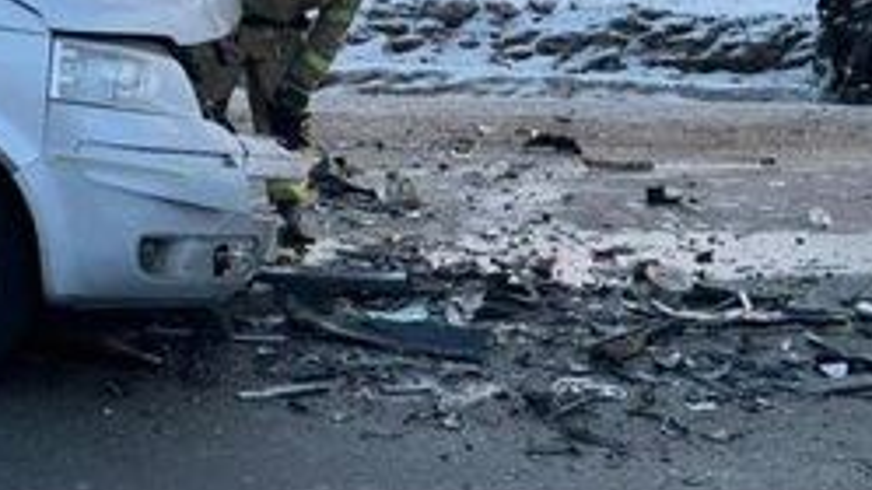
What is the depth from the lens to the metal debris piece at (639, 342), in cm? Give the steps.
Opposite edges: (590, 360), (679, 326)
Physical size across the view ≈ 30.1 cm
Apparent size = √((679 − 590)² + (360 − 326)²) = 95 px
Focal length ≈ 1760 px
Depth = focal length × physical size ÷ apparent size = 1760 × 30.1 ÷ 95 = 557.6 cm
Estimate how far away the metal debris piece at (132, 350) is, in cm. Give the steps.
Opposite edges: (96, 339), (167, 361)
Physical size across the view ≈ 22.2 cm
Apparent size = √((167 − 96)² + (361 − 339)²) = 74 px
Depth = focal length × physical size ÷ apparent size = 1760 × 22.2 ÷ 74 = 528.0 cm
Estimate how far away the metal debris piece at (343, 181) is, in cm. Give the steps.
Opposite edges: (308, 179), (379, 192)
Physical size across the view ≈ 32.2 cm
Apparent size = √((379 − 308)² + (192 − 179)²) = 72 px
Depth = focal length × physical size ÷ apparent size = 1760 × 32.2 ÷ 72 = 787.1 cm
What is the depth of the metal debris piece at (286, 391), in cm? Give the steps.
Opposite edges: (237, 397), (337, 384)
Physical size across the view ≈ 29.3 cm
Apparent size = √((337 − 237)² + (397 − 384)²) = 101 px
Depth = focal length × physical size ÷ apparent size = 1760 × 29.3 ÷ 101 = 510.6 cm
